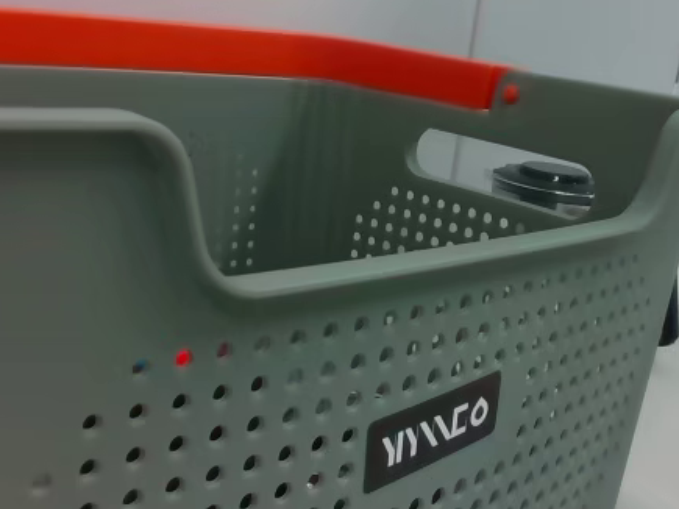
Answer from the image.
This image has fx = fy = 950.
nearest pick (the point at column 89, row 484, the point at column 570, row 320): the point at column 89, row 484
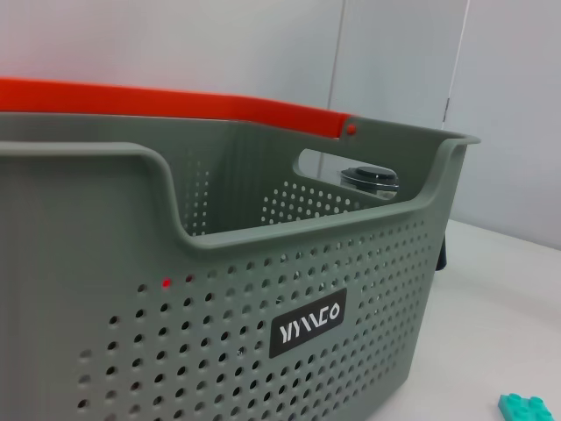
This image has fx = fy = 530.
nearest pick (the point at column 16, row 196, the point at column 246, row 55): the point at column 16, row 196
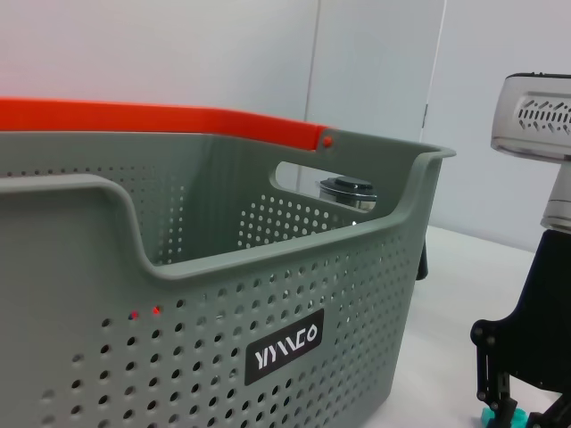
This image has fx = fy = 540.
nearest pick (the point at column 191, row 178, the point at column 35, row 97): the point at column 35, row 97
